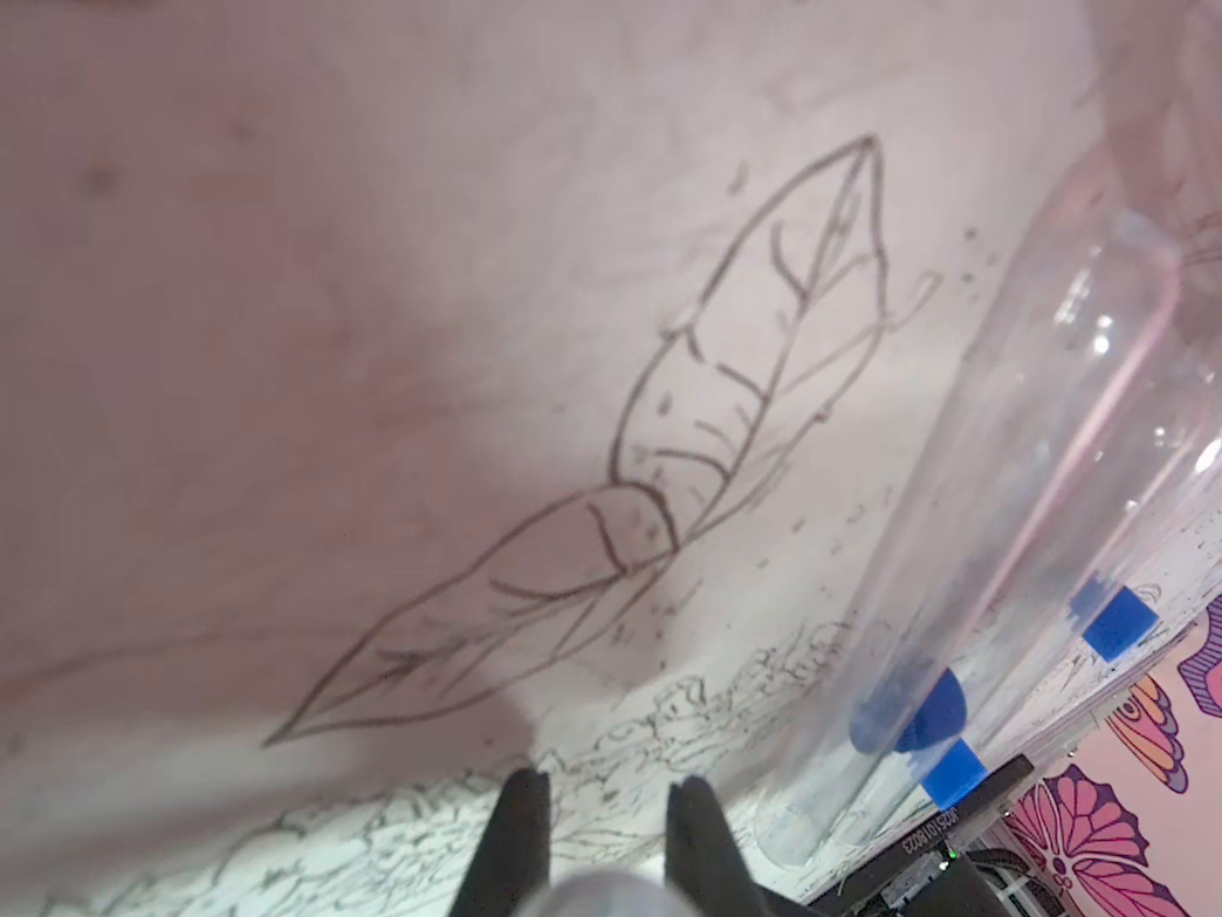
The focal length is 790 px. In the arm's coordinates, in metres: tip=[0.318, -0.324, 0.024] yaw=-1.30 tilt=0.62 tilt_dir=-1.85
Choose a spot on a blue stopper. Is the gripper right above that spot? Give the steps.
Blue stopper: pixel (949, 793)
Where the gripper would land: (575, 746)
Gap right in the image ~ 0.094 m
Gap up in the image ~ -0.109 m
Image right, in the arm's axes = (cos(yaw), sin(yaw)) = (cos(-1.30), sin(-1.30)) = (0.267, -0.964)
Image up, in the arm's axes = (-sin(yaw), cos(yaw)) = (0.964, 0.267)
Move = gap right * image right + gap up * image up = 0.094 * (0.267, -0.964) + (-0.109) * (0.964, 0.267) = (-0.080, -0.120) m
Goal = tip + move = (0.318, -0.324) + (-0.080, -0.120) = (0.238, -0.444) m
Length of the move = sqrt((-0.080)**2 + (-0.120)**2) = 0.144 m
Lined up (within 0.02 m)? 0.144 >= 0.02, so no
